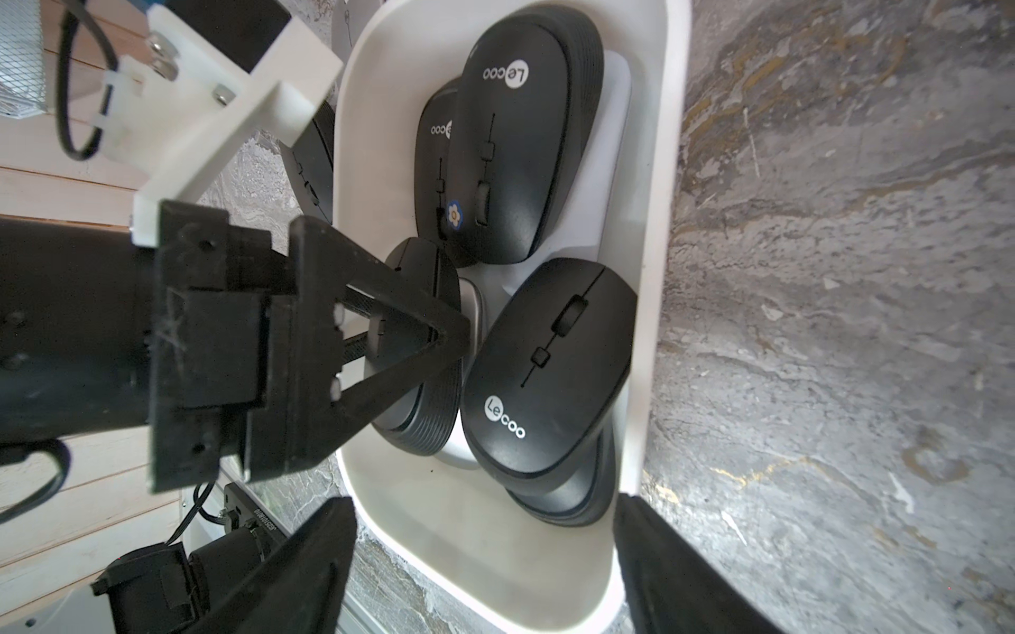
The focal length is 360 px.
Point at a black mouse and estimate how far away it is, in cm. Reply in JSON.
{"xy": [530, 86], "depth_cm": 13.1}
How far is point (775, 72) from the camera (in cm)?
13.5
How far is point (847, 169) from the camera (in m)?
0.126
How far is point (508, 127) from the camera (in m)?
0.137
